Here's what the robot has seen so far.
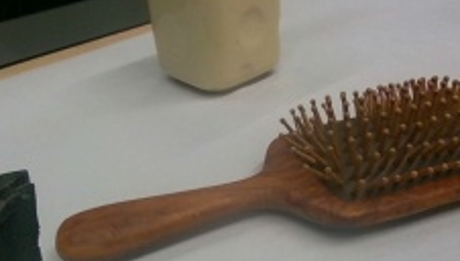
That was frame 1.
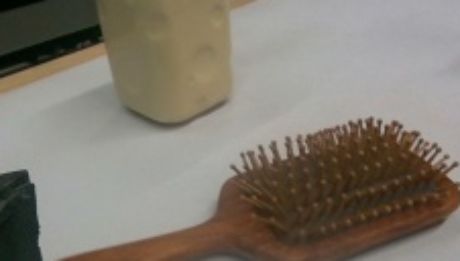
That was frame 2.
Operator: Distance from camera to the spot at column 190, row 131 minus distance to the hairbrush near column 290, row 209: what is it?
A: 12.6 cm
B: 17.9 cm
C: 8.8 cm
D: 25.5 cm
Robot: A
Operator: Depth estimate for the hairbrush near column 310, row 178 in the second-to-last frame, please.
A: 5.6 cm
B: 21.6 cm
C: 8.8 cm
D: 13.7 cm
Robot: B
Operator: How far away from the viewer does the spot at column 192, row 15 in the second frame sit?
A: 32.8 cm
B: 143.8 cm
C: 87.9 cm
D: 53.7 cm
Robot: A
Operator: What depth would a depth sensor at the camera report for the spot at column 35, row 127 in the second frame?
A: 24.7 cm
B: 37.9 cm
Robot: B
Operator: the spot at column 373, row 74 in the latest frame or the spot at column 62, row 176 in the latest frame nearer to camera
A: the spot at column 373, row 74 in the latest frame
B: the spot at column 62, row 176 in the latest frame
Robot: B
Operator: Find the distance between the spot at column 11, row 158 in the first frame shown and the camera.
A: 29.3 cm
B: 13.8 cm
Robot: A
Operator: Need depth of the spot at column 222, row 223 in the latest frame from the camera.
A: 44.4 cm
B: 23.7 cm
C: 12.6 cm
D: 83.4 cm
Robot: B
